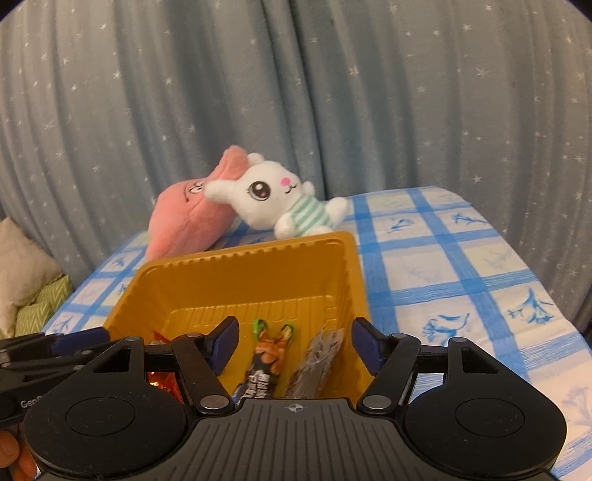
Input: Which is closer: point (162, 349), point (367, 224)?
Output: point (162, 349)
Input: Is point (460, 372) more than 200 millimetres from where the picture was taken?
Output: no
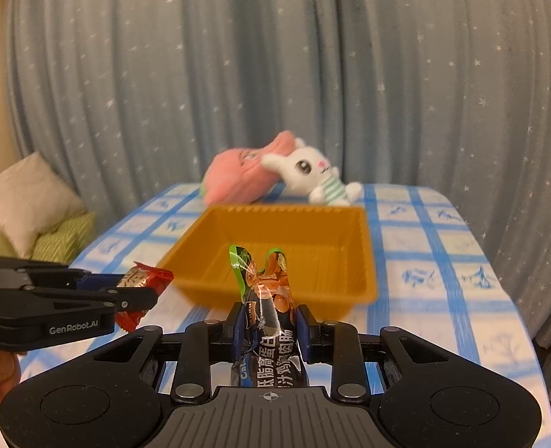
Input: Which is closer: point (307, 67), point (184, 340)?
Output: point (184, 340)
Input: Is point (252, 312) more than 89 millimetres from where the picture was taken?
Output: yes
